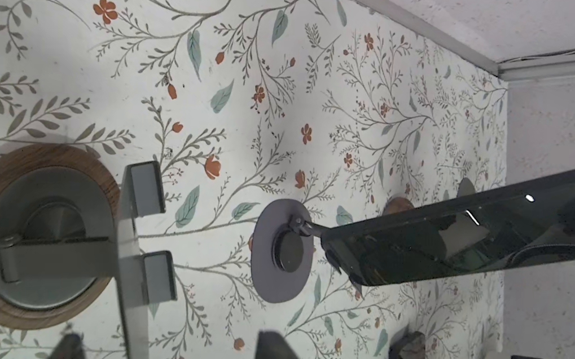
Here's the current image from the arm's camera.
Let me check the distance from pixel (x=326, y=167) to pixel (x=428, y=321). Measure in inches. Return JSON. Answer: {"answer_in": 12.1}
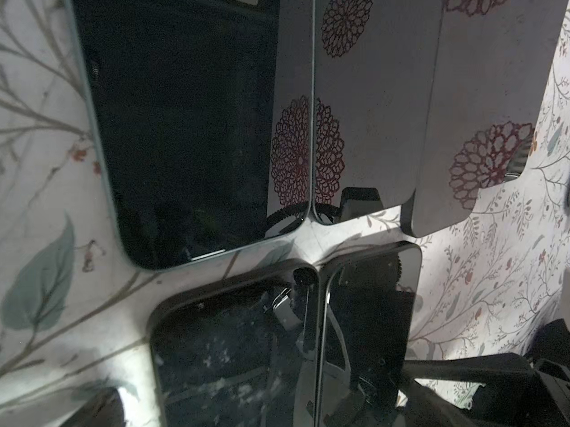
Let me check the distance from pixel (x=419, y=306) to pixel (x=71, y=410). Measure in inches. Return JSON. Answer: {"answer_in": 8.0}
